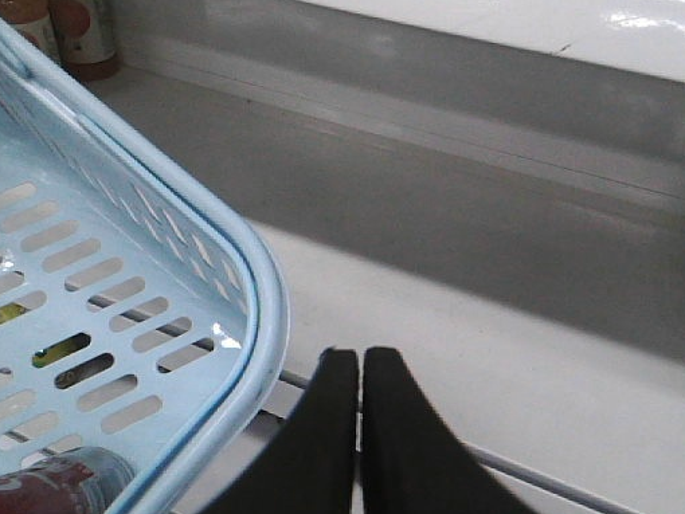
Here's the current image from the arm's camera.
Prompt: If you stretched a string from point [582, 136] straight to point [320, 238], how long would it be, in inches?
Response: About 10.6in.

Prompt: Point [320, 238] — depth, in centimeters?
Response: About 58.1cm.

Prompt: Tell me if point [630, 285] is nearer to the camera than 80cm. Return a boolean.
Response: True

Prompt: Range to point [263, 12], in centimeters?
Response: About 71.0cm.

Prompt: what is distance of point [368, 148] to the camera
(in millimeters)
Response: About 699mm.

